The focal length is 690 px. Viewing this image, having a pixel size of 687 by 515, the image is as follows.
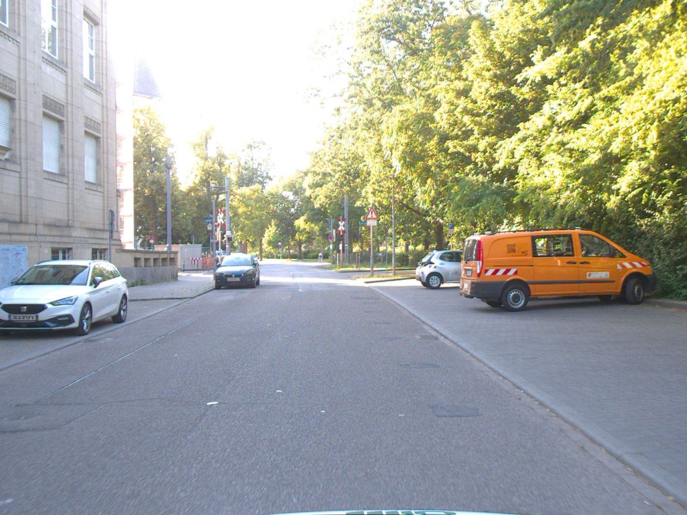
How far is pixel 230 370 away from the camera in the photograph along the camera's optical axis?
935cm

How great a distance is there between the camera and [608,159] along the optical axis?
20.4 meters

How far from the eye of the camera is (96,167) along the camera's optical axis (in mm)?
27525

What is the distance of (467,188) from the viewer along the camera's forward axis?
25.8 m

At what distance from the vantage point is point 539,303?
732 inches

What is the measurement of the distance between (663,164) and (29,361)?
52.9 ft

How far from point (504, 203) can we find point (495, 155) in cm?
274

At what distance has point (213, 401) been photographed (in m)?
7.43

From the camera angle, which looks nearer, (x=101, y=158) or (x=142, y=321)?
(x=142, y=321)

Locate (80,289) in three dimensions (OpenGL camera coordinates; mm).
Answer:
(-5337, -621, -14230)

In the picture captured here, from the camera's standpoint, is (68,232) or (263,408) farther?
(68,232)

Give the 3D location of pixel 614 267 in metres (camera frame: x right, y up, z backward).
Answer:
(6.96, -0.24, -17.63)

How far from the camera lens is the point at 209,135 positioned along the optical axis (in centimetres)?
7651

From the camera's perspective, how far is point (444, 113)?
29992 mm

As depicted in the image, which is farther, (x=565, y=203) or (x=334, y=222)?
(x=334, y=222)

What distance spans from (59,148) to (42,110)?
2.12 metres

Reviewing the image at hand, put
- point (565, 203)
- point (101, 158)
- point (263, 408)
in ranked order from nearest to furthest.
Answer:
point (263, 408) → point (565, 203) → point (101, 158)

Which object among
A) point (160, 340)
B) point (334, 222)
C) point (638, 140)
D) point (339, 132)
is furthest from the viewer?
point (334, 222)

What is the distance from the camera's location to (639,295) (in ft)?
58.2

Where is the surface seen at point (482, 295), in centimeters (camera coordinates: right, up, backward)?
(355, -93, -1760)

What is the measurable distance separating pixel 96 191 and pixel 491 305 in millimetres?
16291

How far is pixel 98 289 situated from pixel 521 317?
930 cm

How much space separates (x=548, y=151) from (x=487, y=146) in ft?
16.1
